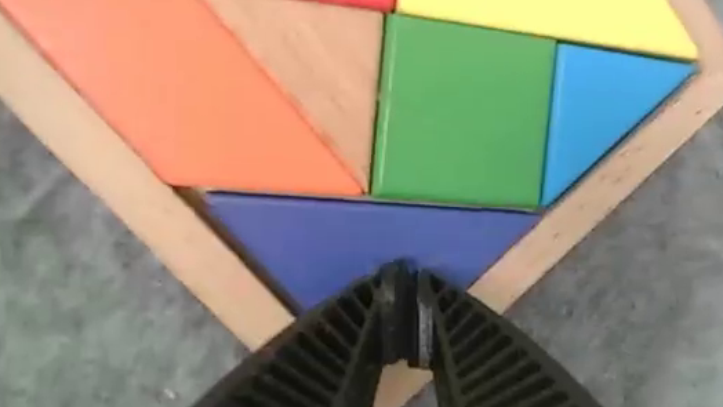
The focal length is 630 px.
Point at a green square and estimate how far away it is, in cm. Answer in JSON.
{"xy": [465, 108], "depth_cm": 12.3}
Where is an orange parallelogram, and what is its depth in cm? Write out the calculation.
Position in the image: (162, 76)
Edge pixels: (119, 131), (228, 27)
Apparent size = √((228 - 119)² + (131 - 27)²) = 151 px
Actual size ≈ 2.6 cm
Distance = focal length × actual size / apparent size = 630 × 2.6 / 151 = 10.8 cm
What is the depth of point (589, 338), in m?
0.14
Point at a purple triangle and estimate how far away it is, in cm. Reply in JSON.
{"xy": [367, 240], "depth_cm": 12.2}
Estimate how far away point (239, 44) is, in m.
0.11
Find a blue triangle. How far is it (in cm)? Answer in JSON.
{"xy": [603, 108], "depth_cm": 13.2}
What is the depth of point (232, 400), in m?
0.09
